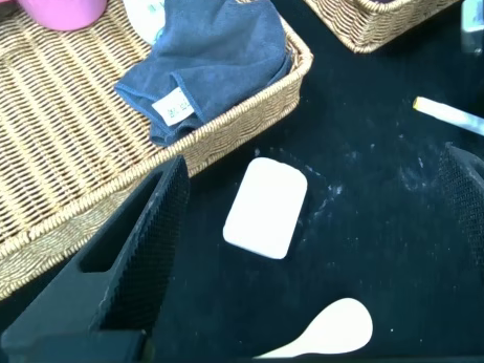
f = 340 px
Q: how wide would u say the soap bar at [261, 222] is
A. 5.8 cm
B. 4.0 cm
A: A.
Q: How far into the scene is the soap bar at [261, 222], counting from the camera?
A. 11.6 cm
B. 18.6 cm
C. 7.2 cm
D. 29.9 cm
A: D.
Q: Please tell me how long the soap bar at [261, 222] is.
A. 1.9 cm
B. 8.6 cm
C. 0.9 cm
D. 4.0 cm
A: B.
